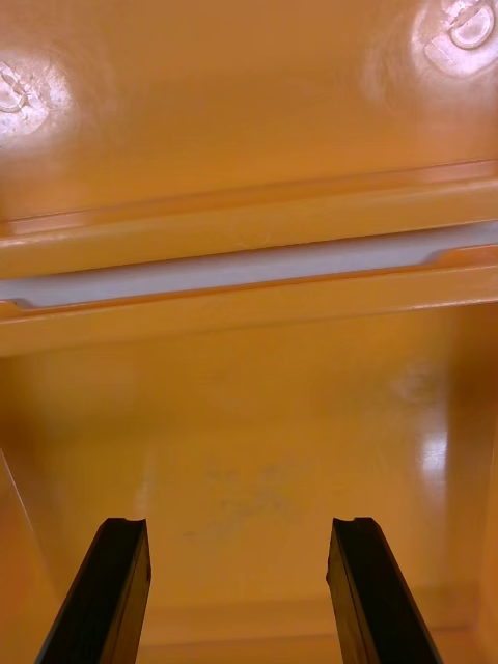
**Question:** What is the distance between the camera and the surface at (158, 208) (centimeters)? Roughly is fine.
**Answer:** 20cm.

**Question:** Depth of the surface at (284, 340) from the viewer (centimeters)? Roughly is fine.
**Answer:** 23cm.

**Question:** Is the surface at (104, 58) less than 39cm from the camera?
**Answer:** Yes.

**Question:** Which has more distance from the camera: the surface at (282, 56) or the surface at (359, 322)?
**Answer:** The surface at (359, 322).

**Question:** Is the surface at (31, 54) less than 8cm out from the lens?
**Answer:** No.

**Question:** How far is the surface at (99, 295) from me, looking through this camera (centimeters)? Roughly is fine.
**Answer:** 22cm.

